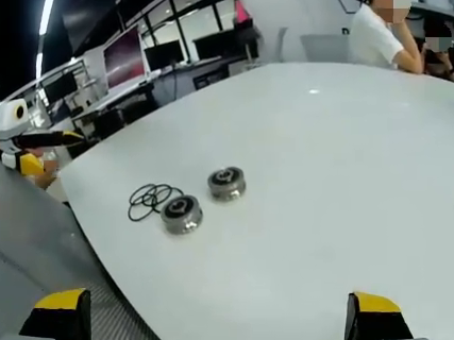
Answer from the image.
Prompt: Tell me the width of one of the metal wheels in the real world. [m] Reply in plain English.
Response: One of the metal wheels is approximately 0.038 metres in width.

